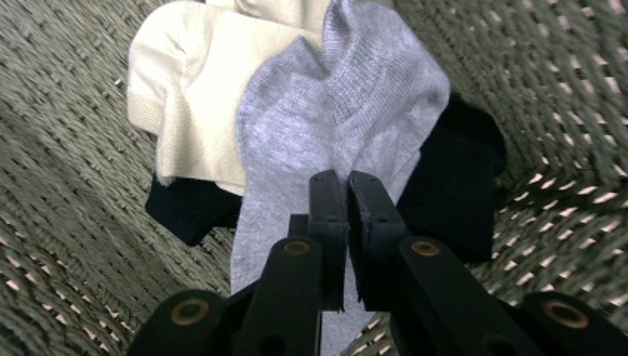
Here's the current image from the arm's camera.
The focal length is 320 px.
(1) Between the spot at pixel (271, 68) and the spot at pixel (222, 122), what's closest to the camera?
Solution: spot at pixel (271, 68)
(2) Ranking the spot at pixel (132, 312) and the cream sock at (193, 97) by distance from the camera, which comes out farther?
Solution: spot at pixel (132, 312)
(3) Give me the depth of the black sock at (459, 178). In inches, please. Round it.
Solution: 6
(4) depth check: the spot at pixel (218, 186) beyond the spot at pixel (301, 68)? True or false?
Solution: True.
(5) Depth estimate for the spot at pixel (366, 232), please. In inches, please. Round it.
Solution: 3
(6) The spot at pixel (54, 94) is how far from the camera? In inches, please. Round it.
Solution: 7
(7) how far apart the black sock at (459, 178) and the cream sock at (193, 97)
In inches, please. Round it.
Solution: 5
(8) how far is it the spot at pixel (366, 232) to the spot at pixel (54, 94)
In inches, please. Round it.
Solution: 8
